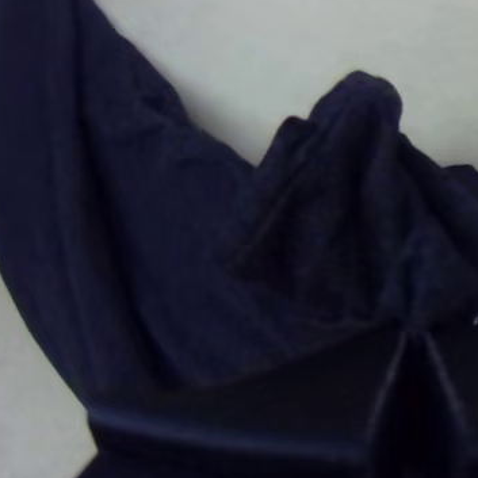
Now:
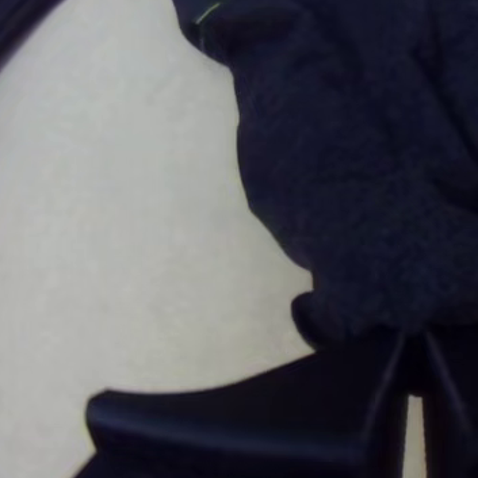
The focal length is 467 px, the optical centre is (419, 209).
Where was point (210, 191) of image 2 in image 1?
out of view
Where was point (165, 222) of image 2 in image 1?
out of view
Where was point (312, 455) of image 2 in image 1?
on the gripper
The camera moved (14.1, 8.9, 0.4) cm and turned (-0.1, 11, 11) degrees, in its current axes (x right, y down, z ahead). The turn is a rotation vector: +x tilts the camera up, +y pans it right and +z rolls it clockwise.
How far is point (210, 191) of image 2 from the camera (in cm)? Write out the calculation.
In image 1: out of view, so can't triangulate
Depth by eye ~ 16.8 cm
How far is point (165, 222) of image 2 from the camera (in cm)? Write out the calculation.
In image 1: out of view, so can't triangulate
Depth by eye ~ 16.4 cm
